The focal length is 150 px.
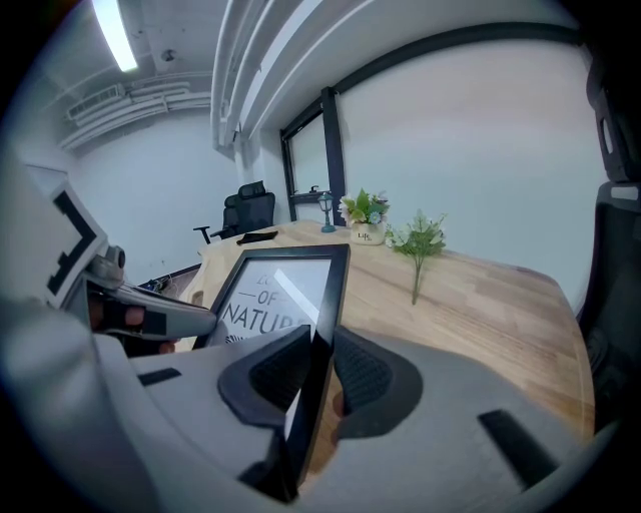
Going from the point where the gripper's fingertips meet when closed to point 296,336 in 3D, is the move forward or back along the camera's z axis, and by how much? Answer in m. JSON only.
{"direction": "back", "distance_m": 0.021}

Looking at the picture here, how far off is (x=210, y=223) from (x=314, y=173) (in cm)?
203.0

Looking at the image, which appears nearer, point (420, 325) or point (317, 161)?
point (420, 325)

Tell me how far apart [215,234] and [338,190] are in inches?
52.78

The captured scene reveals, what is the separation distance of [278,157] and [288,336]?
2035mm

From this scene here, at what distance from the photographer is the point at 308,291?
126mm

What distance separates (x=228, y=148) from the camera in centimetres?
200.7

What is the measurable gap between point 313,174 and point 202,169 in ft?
6.681

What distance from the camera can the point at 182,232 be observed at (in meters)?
1.921

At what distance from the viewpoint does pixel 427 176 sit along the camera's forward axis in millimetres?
584

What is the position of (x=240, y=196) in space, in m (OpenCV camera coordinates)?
(-0.912, -0.605, 1.507)

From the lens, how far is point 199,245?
7.006ft

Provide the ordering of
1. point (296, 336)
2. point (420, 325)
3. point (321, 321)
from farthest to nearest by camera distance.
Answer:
1. point (420, 325)
2. point (321, 321)
3. point (296, 336)

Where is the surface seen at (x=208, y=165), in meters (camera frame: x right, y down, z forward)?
(-1.846, -1.384, 1.906)

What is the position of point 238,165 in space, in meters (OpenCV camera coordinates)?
(-1.264, -1.287, 1.925)

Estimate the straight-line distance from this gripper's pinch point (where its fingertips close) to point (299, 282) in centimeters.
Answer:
3.8

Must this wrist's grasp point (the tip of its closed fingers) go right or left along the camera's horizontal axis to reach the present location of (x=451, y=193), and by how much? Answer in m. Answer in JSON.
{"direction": "right", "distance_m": 0.573}

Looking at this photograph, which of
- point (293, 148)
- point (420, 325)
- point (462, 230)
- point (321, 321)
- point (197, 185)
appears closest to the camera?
point (321, 321)

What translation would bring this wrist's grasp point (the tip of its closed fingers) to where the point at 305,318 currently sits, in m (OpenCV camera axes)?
(-0.006, 0.001, 0.009)

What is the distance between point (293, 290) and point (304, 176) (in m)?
1.496

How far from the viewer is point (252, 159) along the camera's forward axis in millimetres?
1691

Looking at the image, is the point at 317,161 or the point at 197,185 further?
the point at 197,185

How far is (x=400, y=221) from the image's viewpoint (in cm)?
78.3

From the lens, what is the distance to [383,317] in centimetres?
20.9

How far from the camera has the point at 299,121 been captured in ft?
3.779

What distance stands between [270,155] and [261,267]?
192.5cm

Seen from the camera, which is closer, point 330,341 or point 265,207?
point 330,341
